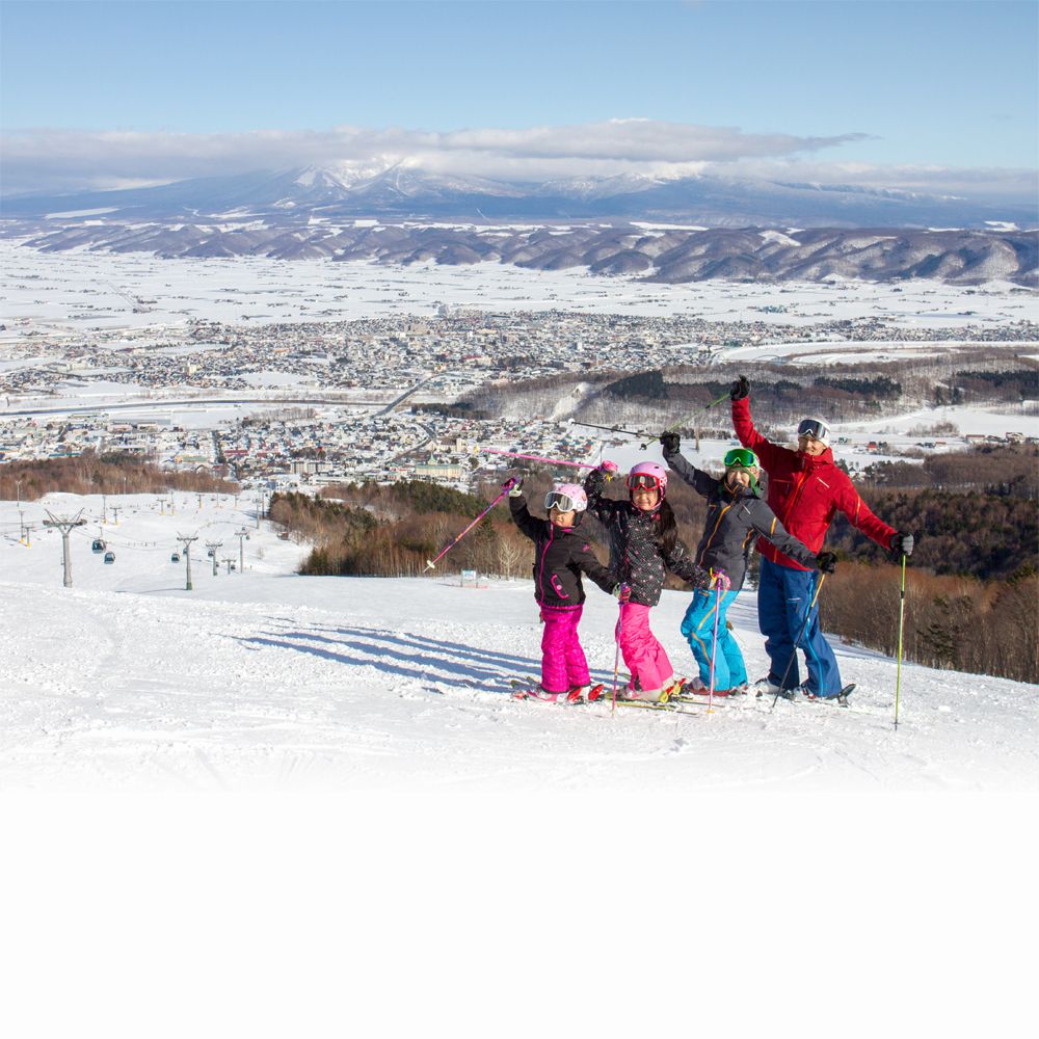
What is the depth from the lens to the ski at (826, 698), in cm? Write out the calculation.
Edges: (796, 689), (853, 692)
True size across the view ≈ 28.2 cm
Size in pixels = √((853 − 796)² + (692 − 689)²) = 57 px
Focal length ≈ 1140 px
Distance = focal length × true size / size in pixels = 1140 × 28.2 / 57 = 564.0 cm
